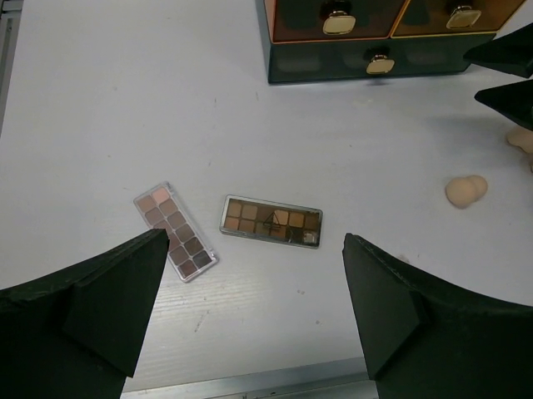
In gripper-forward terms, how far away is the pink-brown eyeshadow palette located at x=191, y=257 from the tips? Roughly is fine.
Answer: The pink-brown eyeshadow palette located at x=191, y=257 is 12 cm ahead.
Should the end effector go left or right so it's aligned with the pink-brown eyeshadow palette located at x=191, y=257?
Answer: Left, no doubt.
